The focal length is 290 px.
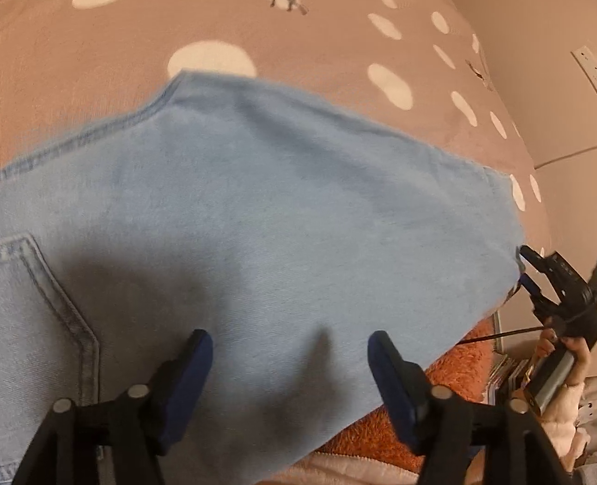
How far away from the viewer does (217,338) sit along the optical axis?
124 millimetres

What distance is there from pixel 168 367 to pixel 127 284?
0.050 metres

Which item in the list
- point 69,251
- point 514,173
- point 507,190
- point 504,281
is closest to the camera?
point 69,251

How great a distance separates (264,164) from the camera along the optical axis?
16.3 centimetres

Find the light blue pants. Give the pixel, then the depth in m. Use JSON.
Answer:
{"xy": [219, 220], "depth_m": 0.141}

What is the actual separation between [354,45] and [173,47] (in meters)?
0.212

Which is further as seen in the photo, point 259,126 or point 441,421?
point 259,126

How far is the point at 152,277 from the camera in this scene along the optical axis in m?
0.117

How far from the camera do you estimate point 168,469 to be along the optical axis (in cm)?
8.7

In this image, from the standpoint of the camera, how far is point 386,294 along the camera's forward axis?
178 millimetres

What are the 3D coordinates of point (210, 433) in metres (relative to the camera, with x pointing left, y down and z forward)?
(0.041, 0.088, 0.105)

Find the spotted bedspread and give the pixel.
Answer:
(62, 54)

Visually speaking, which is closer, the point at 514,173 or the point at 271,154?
the point at 271,154

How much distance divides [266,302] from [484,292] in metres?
0.235

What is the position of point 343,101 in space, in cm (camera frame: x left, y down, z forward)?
(-3.9, -12.3, 22.2)

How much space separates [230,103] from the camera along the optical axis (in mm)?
142

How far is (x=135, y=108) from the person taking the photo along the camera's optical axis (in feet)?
0.445

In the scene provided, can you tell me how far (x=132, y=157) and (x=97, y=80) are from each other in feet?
0.251

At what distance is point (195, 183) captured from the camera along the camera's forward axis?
0.140 m
